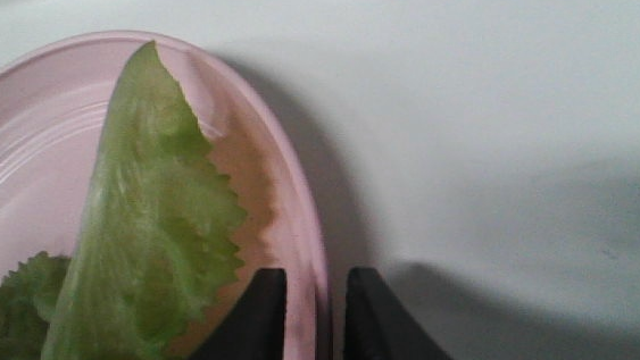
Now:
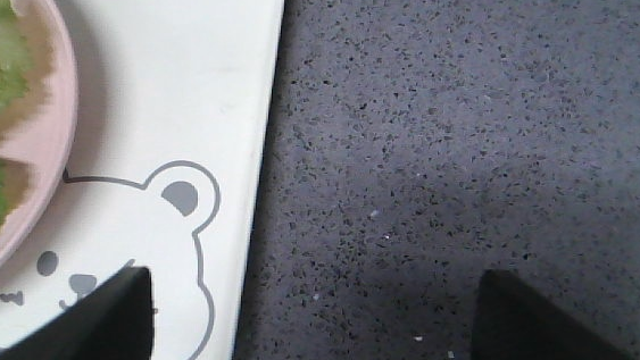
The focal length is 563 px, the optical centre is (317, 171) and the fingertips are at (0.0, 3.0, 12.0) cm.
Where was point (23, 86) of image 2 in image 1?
[234, 259]
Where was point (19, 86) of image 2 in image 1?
[228, 261]
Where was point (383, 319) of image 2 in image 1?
out of view
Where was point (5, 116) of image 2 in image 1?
[210, 323]
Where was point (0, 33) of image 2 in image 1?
[188, 175]
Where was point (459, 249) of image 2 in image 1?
out of view
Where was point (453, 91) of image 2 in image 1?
out of view
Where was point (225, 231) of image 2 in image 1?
out of view
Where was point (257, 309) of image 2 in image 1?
out of view
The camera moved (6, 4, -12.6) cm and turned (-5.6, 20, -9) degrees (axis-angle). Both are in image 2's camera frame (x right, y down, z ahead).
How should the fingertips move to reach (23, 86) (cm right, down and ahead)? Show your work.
Match in image 1: (234, 259)
Lens distortion: small
Without the rotation = (234, 259) rotated by (5.6, -20, 9) degrees = (5, 178)
Shift in y = 178 - 86 = 92 px
Pixels from centre = 178 - 171 = 7 px
Depth = (focal length · move down - pixels from centre · move ahead) / shift = (563 · 4 - 7 · (-12.6)) / 92 = (2252 - (-88.2)) / 92 = 2340.2 / 92 = 25.4 cm
Right of the camera = (x - centre x) · depth / focal length = (23 - 317) · 25.4 / 563 = -13.3 cm
Down from the camera = (y - centre y) · depth / focal length = (86 - 171) · 25.4 / 563 = -3.8 cm
From the fingertips = (right, down, depth) - fingertips = (-13.3, -3.8, 25.4) - (0.0, 3.0, 12.0) = (-13.3, -6.8, 13.4) cm
Is that point where the fingertips would close? no
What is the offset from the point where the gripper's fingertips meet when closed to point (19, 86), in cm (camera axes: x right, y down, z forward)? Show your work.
Match in image 1: (228, 261)
Lens distortion: small
Without the rotation = (228, 261) rotated by (5.6, -20, 9) degrees = (-3, 179)
Shift in y = 179 - 86 = 93 px
Pixels from centre = 179 - 171 = 8 px
Depth = (focal length · move down - pixels from centre · move ahead) / shift = (563 · 4 - 8 · (-12.6)) / 93 = (2252 - (-100.8)) / 93 = 2352.8 / 93 = 25.3 cm
Right of the camera = (x - centre x) · depth / focal length = (19 - 317) · 25.3 / 563 = -13.4 cm
Down from the camera = (y - centre y) · depth / focal length = (86 - 171) · 25.3 / 563 = -3.8 cm
From the fingertips = (right, down, depth) - fingertips = (-13.4, -3.8, 25.3) - (0.0, 3.0, 12.0) = (-13.4, -6.8, 13.3) cm
Is that point where the fingertips would close? no
